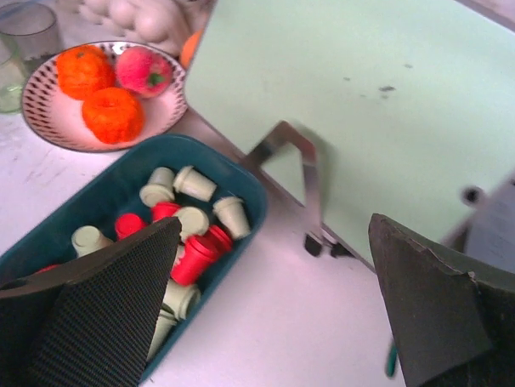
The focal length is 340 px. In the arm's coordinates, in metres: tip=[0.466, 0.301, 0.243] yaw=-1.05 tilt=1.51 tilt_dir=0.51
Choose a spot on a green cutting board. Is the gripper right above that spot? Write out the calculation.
Green cutting board: pixel (416, 93)
Where the gripper would land: (238, 335)
Gap right in the picture ≈ 0.134 m
Gap up in the picture ≈ 0.157 m
Picture right, in the arm's axes = (cos(yaw), sin(yaw)) = (cos(-1.05), sin(-1.05)) = (0.498, -0.867)
Picture up, in the arm's axes = (-sin(yaw), cos(yaw)) = (0.867, 0.498)
Move = gap right × picture right + gap up × picture up = 0.134 × (0.498, -0.867) + 0.157 × (0.867, 0.498) = (0.203, -0.038) m
Goal = tip + move = (0.466, 0.301) + (0.203, -0.038) = (0.669, 0.263) m
Distance to move = √(0.203² + (-0.038)²) = 0.207 m
Lined up (within 0.02 m)? 0.207 ≥ 0.02, so no
